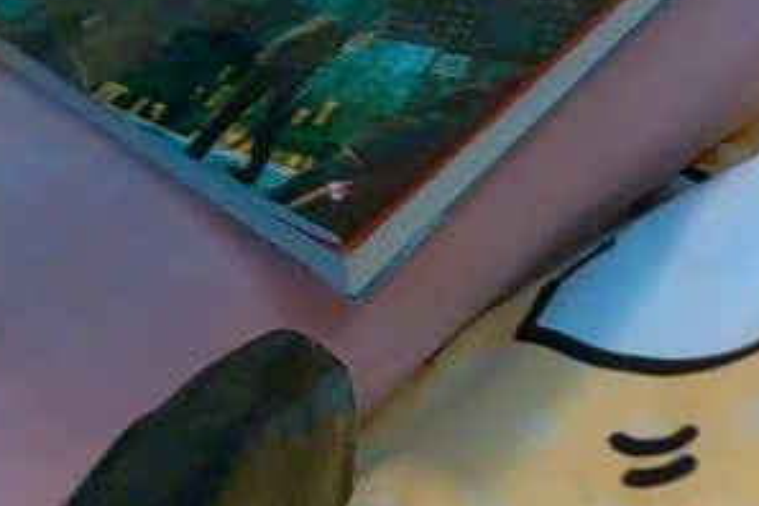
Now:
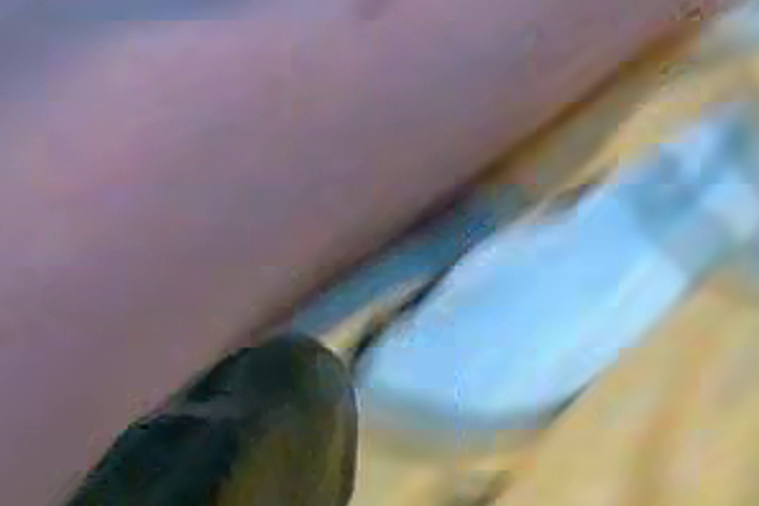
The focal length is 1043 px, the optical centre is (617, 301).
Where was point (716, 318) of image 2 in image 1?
out of view
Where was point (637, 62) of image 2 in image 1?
out of view
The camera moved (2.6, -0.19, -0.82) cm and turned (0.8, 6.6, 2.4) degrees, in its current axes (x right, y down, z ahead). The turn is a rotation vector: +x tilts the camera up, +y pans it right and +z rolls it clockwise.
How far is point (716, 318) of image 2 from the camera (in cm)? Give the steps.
Match in image 1: out of view, so can't triangulate
Depth by eye ≈ 27.5 cm
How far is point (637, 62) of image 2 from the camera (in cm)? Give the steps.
Match in image 1: out of view, so can't triangulate
Depth by eye ≈ 38.8 cm
